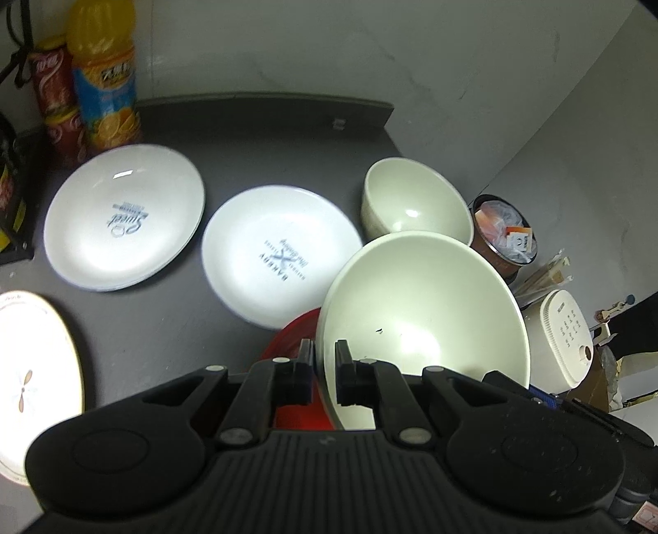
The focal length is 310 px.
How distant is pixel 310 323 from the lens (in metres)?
0.23

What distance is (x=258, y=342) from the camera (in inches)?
10.96

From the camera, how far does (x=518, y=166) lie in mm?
755

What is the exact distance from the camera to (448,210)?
0.37 m

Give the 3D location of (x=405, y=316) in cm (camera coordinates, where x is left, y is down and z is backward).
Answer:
(-5.7, 3.1, -21.3)

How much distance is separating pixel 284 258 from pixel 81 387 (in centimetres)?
24.2

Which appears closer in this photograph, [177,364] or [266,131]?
[177,364]

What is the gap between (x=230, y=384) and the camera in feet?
0.30

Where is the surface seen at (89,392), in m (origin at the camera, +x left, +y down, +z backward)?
(0.220, 0.111, -0.203)

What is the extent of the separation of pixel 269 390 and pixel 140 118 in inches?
17.10

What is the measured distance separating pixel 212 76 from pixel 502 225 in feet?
2.32

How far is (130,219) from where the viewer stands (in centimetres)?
28.8

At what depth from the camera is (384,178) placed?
14.26 inches

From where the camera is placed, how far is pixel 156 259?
27.1 centimetres

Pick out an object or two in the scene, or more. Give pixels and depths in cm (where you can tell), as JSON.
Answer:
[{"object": "orange juice bottle", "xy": [107, 82], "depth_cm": 20.9}, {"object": "dark counter", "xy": [255, 136], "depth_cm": 40.7}, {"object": "large cream bowl", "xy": [424, 312], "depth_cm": 21.1}, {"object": "smaller cream bowl", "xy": [415, 201], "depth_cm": 39.1}, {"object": "gold-rimmed plate", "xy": [33, 382]}, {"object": "red plate", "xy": [288, 341], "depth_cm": 21.3}]

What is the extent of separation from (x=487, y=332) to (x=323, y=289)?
178mm

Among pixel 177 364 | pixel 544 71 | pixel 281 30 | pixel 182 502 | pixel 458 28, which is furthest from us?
pixel 544 71

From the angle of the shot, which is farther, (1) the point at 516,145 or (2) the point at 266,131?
(1) the point at 516,145
